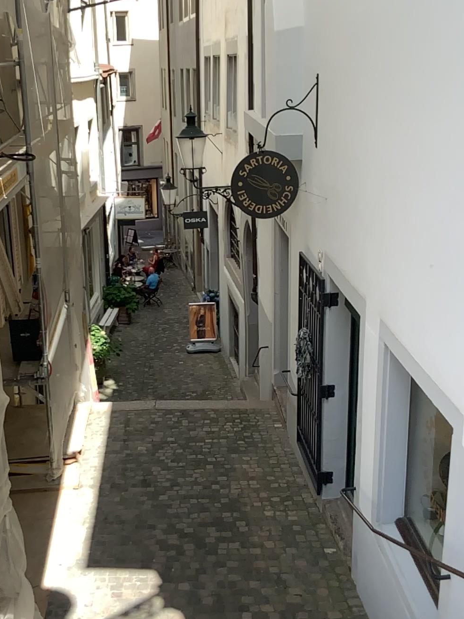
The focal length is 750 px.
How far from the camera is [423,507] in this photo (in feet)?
14.7

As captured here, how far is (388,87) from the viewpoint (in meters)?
4.19

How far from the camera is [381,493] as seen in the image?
16.3ft

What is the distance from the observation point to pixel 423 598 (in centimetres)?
405

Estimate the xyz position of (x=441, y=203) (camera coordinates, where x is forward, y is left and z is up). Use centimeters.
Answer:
(348, -96, 49)

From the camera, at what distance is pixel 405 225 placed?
400cm

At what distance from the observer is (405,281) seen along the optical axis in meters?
4.06

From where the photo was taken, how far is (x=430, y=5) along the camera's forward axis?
3.48 meters

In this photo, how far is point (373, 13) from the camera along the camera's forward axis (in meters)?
4.36

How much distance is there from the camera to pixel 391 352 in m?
4.56
